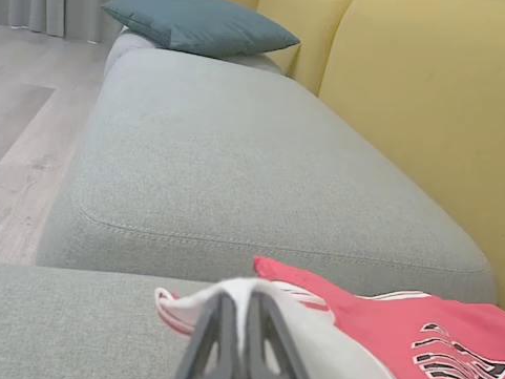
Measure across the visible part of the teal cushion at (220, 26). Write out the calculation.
True size ≈ 56.1 cm
Edge pixels: (116, 19), (288, 32)
Apparent size = sqrt((288 - 116)^2 + (32 - 19)^2) = 172 px
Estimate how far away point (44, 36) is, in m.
3.200
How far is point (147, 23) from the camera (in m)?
1.539
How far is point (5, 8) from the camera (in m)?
3.209
